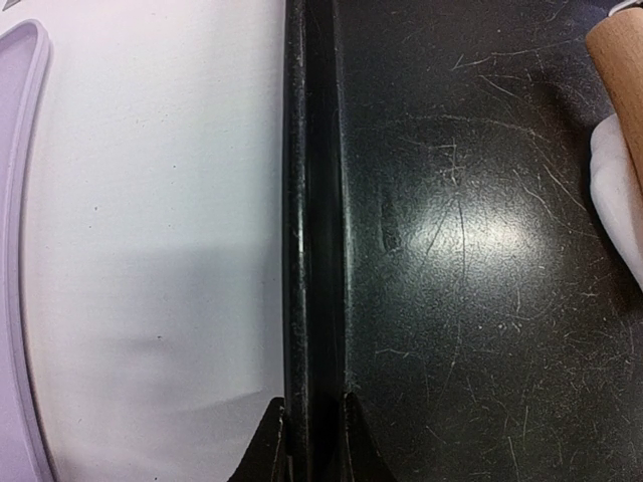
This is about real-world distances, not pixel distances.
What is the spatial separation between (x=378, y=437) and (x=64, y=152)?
0.546 ft

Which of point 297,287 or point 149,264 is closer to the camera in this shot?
point 297,287

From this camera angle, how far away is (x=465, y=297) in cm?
9.5

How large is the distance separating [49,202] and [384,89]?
0.144 metres

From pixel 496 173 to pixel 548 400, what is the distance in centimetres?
7.9

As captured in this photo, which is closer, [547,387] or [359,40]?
[547,387]

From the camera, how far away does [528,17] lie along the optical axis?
10.3 centimetres

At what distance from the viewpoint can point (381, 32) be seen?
0.108 m

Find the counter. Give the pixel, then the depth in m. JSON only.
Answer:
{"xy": [151, 251], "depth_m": 0.111}

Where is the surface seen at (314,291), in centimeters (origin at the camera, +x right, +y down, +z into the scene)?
(0.1, 1.5, 8.8)

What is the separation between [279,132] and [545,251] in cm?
9.7

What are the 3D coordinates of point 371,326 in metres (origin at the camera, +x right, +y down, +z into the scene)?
(0.017, 0.027, 0.097)

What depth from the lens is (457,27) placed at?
10.5cm

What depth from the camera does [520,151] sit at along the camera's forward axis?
97 millimetres

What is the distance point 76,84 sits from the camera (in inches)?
4.94

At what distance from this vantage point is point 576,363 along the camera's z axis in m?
0.088

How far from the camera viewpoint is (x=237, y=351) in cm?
10.4
